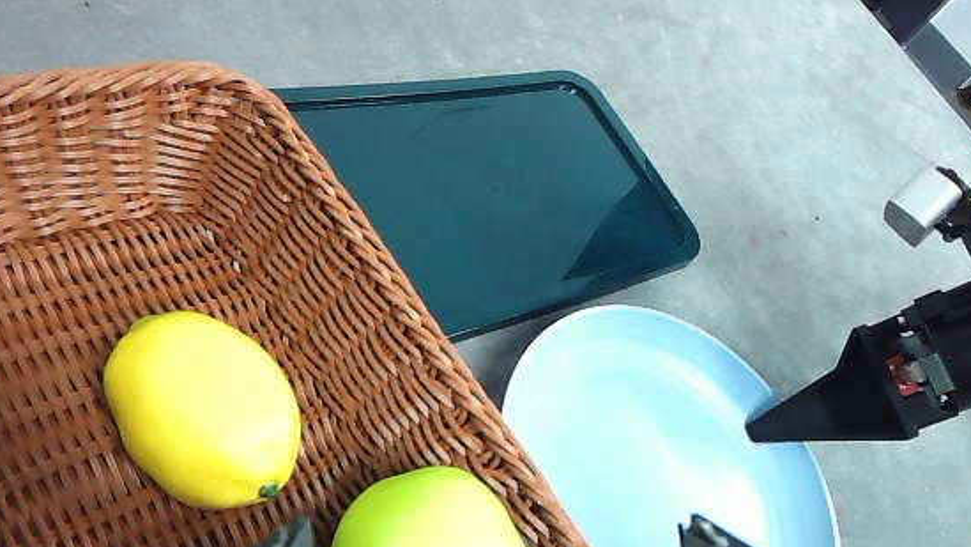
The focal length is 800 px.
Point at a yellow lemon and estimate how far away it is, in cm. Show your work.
Pixel: (200, 408)
Edges: (127, 333), (282, 488)
Size in pixels = sqrt((282 - 127)^2 + (488 - 333)^2) = 219 px
True size: about 7.6 cm
Depth = focal length * true size / size in pixels = 800 * 7.6 / 219 = 27.8 cm
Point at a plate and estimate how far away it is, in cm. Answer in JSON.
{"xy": [664, 469], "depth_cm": 42.6}
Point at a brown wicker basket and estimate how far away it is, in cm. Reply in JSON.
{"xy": [365, 294], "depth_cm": 33.0}
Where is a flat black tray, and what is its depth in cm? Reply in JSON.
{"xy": [487, 188], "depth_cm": 47.1}
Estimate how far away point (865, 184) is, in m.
0.693
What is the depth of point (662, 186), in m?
0.546
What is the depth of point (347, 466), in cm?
33.5
